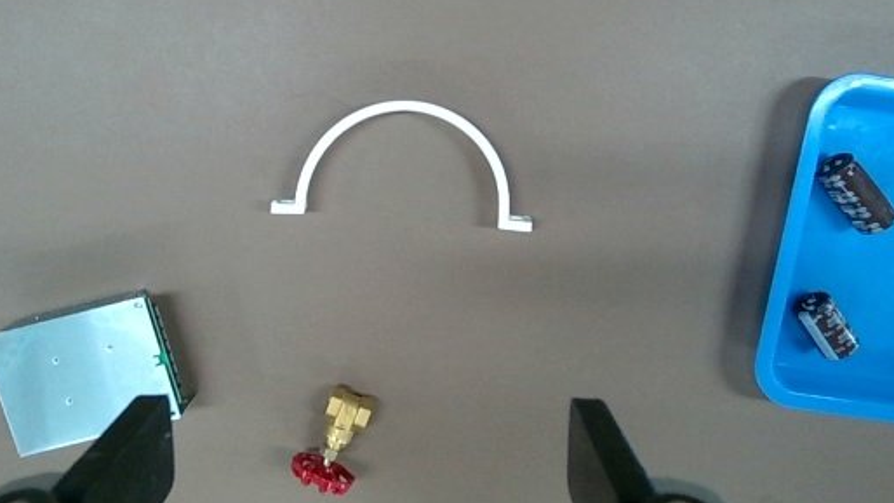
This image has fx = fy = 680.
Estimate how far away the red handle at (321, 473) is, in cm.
52.4
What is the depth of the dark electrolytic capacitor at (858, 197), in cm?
50.2
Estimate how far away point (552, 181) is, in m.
0.531
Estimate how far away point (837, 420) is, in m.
0.560
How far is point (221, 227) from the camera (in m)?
0.530
